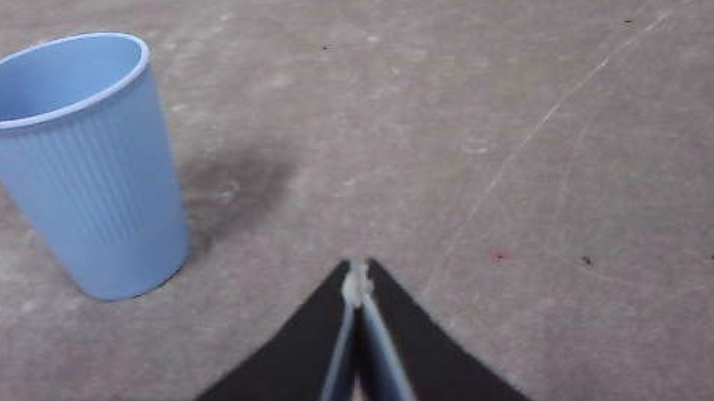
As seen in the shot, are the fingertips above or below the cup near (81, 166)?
below
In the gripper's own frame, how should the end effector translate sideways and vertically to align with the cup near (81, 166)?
11.1 centimetres to the left, 3.3 centimetres down
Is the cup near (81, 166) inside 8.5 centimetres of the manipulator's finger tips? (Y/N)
N
